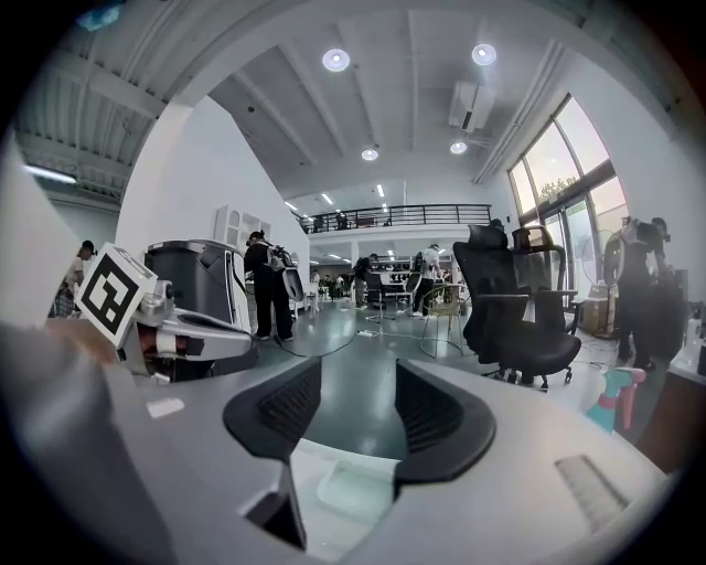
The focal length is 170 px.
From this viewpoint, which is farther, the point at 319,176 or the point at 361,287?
the point at 319,176

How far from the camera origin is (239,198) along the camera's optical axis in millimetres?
2312

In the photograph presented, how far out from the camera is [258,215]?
2.755 m

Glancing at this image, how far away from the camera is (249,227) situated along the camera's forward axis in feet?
8.038

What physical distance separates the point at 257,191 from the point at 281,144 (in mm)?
3808

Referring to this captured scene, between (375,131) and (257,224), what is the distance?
495.0 cm

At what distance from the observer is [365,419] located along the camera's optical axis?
76.5 centimetres

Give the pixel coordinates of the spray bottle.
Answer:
[612,396]

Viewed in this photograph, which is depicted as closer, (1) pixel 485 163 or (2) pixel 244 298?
(2) pixel 244 298

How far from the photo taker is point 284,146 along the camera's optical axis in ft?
15.639

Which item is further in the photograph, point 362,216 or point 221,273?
point 362,216

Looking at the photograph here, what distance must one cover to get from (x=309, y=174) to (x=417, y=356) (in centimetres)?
729.5

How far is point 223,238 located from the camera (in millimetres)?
1923

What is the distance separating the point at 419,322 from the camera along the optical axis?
305.5 cm

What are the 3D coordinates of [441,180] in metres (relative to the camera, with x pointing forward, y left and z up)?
(5.272, -3.151, 3.683)

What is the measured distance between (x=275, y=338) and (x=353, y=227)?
5.235 meters

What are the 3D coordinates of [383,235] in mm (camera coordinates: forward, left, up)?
(5560, -894, 1494)

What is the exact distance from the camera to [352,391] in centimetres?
104.5
